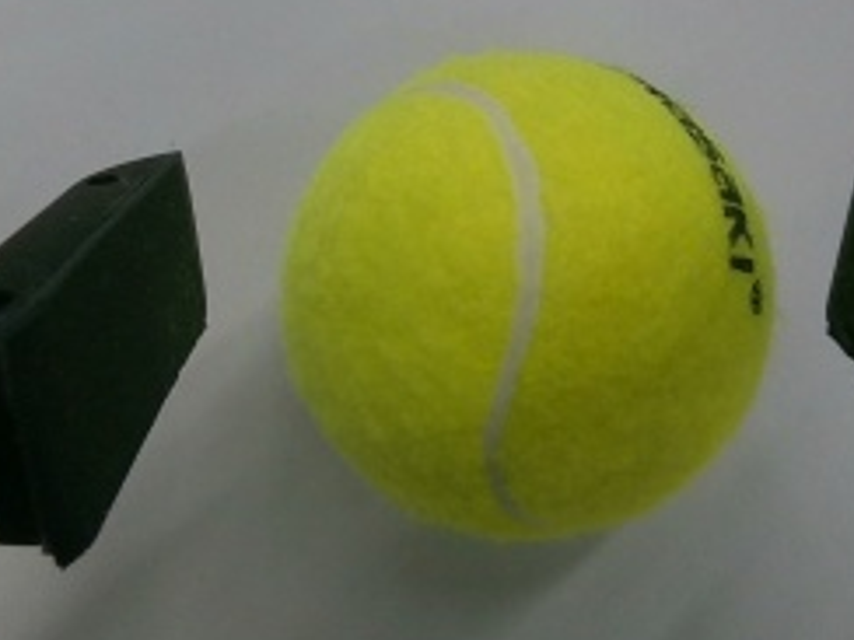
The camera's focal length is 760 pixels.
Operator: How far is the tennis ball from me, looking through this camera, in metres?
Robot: 0.077
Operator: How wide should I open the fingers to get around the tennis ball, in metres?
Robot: 0.058
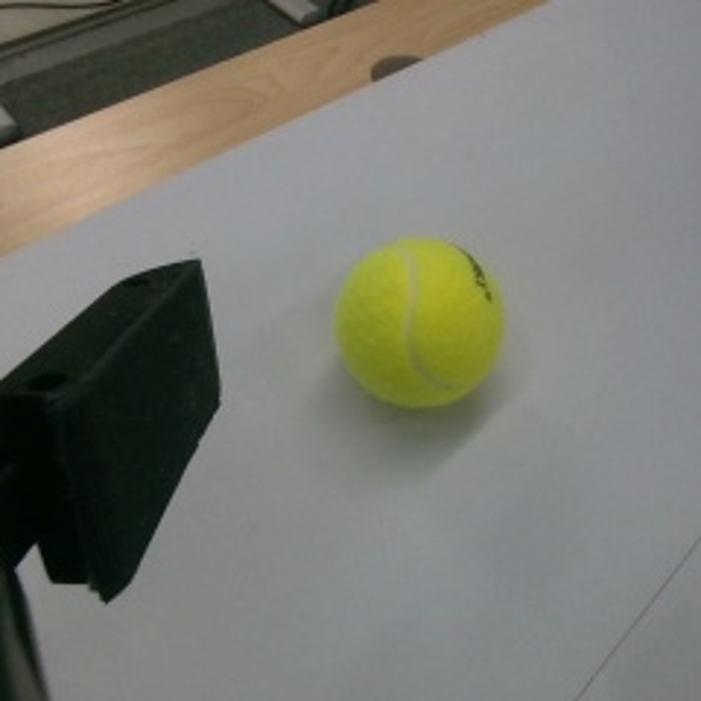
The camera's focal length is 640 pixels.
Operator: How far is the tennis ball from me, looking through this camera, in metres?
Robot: 0.222
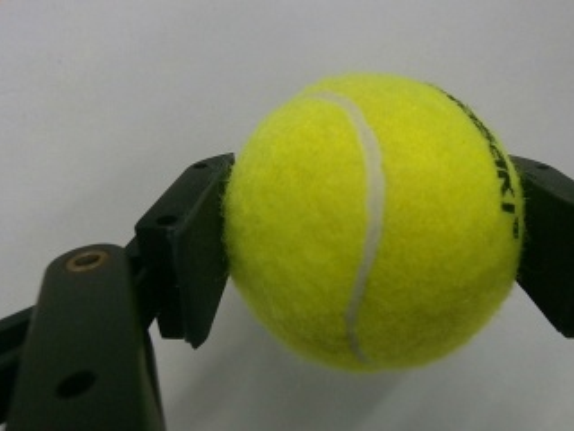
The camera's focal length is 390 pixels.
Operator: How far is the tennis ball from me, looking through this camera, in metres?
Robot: 0.074
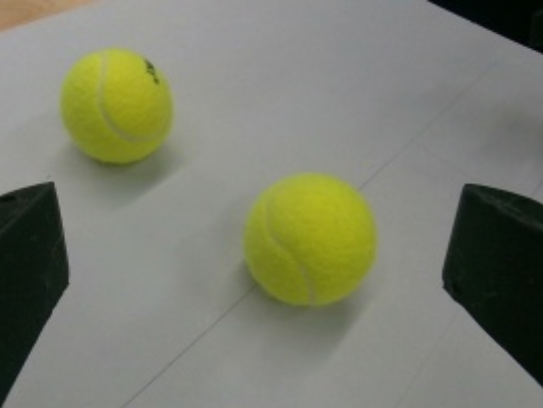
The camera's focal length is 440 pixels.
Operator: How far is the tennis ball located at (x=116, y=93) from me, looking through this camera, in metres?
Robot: 0.237
